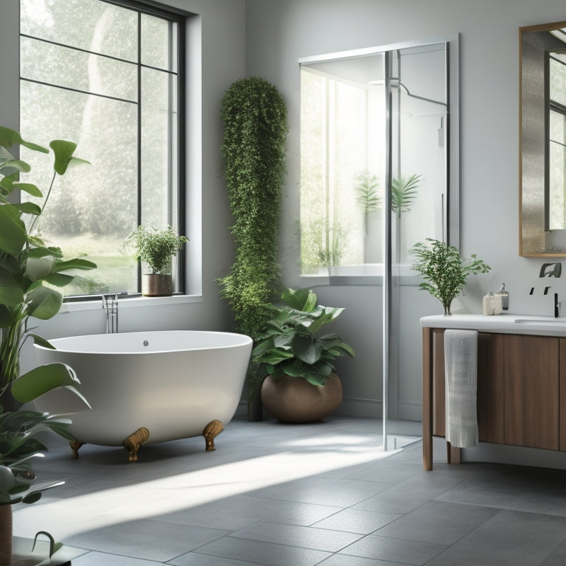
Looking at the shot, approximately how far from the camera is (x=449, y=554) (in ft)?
9.74

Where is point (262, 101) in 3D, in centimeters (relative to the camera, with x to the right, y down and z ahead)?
(-14, -122, 568)

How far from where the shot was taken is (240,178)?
225 inches

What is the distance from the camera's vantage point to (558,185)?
14.7 feet

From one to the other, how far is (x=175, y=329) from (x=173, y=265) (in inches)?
18.9

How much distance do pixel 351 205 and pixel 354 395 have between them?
1.28 meters

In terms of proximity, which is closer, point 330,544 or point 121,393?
point 330,544

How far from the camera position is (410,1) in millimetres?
5281

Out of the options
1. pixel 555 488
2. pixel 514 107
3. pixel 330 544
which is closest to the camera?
pixel 330 544

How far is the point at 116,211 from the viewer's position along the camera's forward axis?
5457 millimetres

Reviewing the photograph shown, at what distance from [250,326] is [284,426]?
705 millimetres

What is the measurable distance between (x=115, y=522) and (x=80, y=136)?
271cm

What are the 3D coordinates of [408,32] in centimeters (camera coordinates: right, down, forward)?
(79, -157, 529)

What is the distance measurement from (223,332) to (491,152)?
217 cm

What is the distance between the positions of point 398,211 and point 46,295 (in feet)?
7.83

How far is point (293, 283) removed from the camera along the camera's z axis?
5.87 meters

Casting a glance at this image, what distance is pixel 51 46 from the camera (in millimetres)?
5031

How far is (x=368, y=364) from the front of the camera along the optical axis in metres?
5.62

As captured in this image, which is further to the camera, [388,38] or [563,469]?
[388,38]

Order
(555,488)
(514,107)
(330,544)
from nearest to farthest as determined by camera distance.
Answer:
(330,544), (555,488), (514,107)

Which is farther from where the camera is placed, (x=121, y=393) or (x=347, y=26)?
(x=347, y=26)

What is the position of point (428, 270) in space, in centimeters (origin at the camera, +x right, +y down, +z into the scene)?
(79, -7, 460)

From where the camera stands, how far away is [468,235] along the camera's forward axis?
16.0ft
